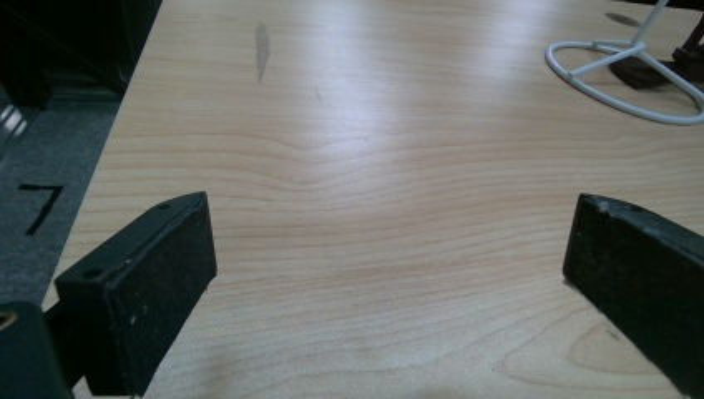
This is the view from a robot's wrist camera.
pixel (419, 72) distance from lens ... 27.4 cm
depth at pixel (425, 39) ... 31.9 cm
depth at pixel (133, 107) ... 19.5 cm
distance camera to pixel (505, 238) ... 17.2 cm
distance camera to pixel (264, 80) ... 23.3 cm
depth of pixel (432, 122) ... 23.0 cm
estimated depth of pixel (512, 85) ... 28.3 cm
